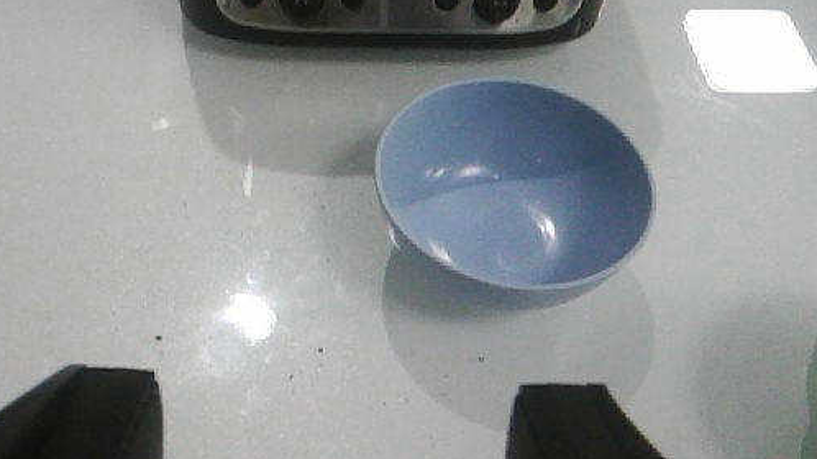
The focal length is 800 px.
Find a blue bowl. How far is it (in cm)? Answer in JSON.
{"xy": [504, 179], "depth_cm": 44.5}
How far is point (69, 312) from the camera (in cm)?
39.4
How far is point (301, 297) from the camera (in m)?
0.405
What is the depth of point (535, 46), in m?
0.507
